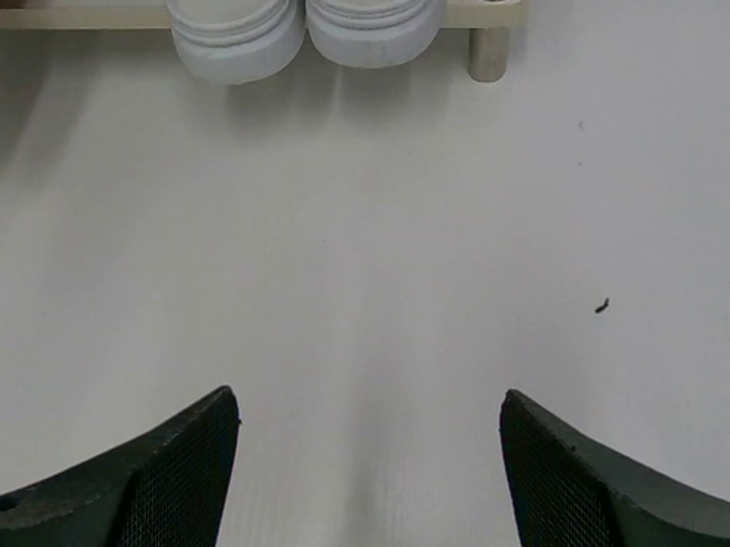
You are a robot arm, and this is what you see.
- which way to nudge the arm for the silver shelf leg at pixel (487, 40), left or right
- Right.
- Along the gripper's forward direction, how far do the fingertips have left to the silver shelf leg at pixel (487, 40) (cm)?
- 27.1 centimeters.
